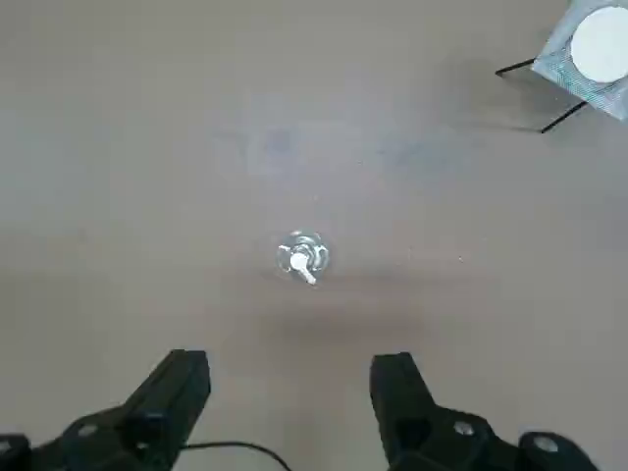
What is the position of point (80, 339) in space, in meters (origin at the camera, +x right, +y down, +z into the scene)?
(-0.399, 0.168, 0.635)

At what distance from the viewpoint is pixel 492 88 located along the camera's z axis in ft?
1.895

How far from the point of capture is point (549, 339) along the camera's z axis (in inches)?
24.23

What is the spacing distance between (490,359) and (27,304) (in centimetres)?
77.5

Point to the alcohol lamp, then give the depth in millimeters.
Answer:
[302,257], 514 millimeters

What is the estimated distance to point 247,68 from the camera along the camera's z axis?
1.915ft

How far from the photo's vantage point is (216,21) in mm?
577

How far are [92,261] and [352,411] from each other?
499 millimetres

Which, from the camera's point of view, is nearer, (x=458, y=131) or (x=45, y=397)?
(x=458, y=131)

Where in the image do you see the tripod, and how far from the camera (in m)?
(589, 54), 0.444 m

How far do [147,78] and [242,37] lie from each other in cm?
16.2

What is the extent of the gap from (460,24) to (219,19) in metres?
0.367

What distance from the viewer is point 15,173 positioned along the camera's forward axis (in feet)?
1.994

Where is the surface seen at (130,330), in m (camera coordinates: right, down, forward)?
(-0.313, 0.152, 0.631)

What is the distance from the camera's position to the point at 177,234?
2.008 ft

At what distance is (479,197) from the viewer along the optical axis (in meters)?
0.594

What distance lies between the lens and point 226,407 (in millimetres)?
642

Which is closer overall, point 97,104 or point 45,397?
point 97,104
